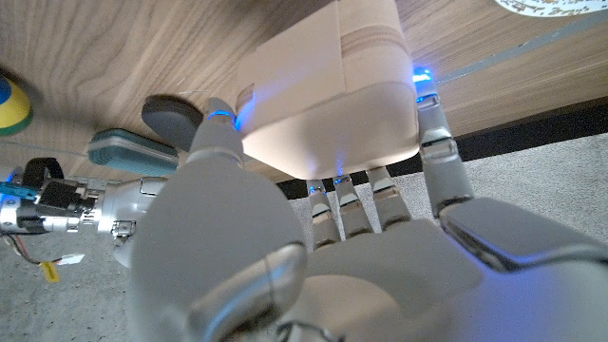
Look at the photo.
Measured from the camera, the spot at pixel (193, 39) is 19.1 centimetres away.
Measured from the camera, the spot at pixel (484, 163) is 38.9 centimetres away.
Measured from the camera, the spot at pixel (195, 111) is 28.4 centimetres away.
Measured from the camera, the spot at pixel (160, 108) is 25.4 centimetres away.
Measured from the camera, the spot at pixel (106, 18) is 16.9 centimetres away.
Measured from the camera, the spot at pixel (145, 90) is 25.4 centimetres away.
